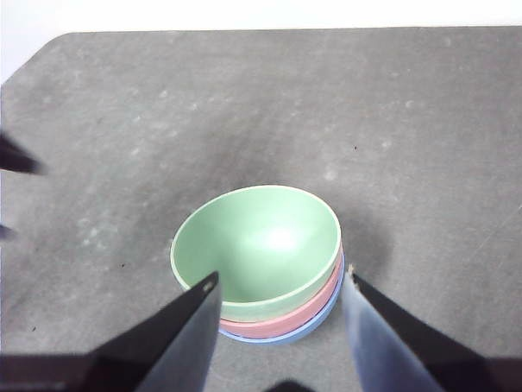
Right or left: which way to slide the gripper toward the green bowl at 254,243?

The green bowl at 254,243? left.

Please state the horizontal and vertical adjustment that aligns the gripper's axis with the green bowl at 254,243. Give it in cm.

Go 3.1 cm left and 11.9 cm down.

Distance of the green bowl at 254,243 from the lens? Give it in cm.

42.4 cm.

